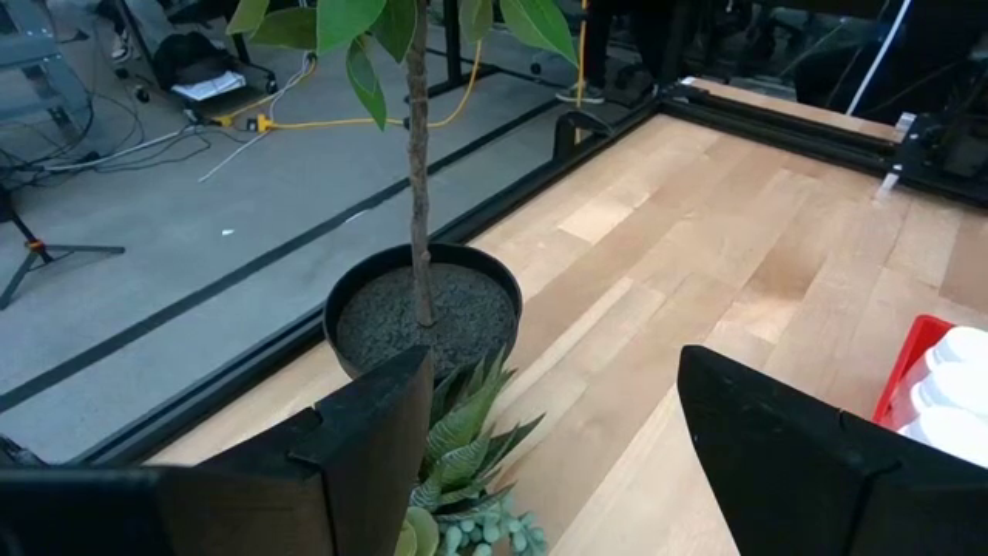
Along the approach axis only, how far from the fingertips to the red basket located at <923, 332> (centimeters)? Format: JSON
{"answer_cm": 26.0}
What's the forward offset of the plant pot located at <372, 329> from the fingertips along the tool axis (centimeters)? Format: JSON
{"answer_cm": 18.7}
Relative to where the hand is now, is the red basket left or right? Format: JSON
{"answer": "right"}
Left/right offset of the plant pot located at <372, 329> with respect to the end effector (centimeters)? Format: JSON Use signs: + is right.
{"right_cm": -9.0}
